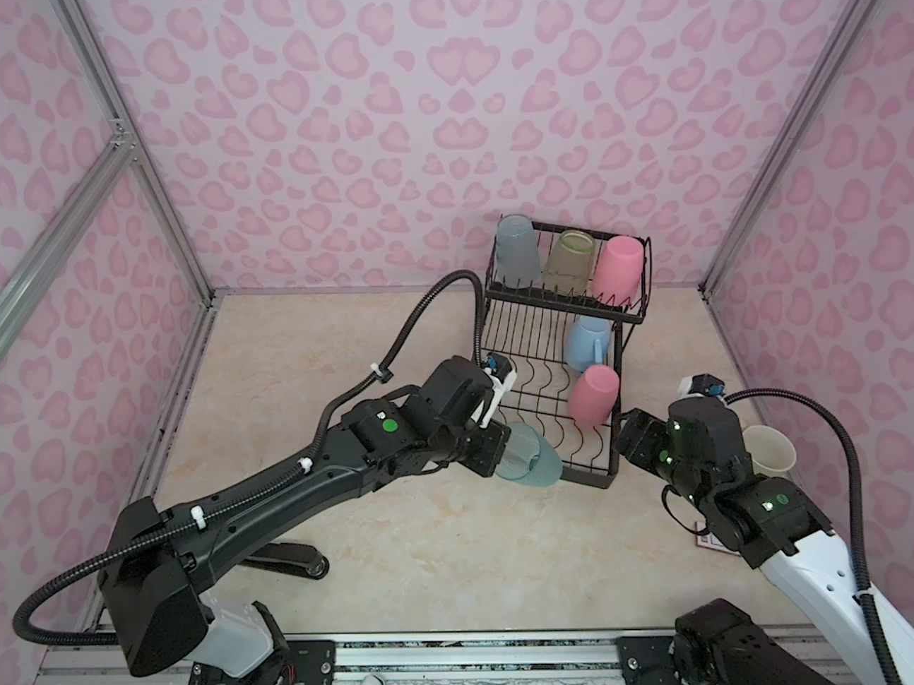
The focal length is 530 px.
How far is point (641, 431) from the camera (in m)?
0.700
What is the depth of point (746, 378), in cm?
112.4
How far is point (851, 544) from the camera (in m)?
0.490
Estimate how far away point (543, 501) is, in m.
0.909
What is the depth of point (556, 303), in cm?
86.6
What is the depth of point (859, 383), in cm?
85.0
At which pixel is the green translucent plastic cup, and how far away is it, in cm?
(565, 275), 93.8 cm
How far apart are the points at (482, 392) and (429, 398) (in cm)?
5.8
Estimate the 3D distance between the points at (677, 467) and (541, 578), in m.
0.326
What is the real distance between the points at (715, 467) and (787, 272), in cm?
66.2
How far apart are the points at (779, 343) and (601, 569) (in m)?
0.587
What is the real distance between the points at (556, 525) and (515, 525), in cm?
6.7
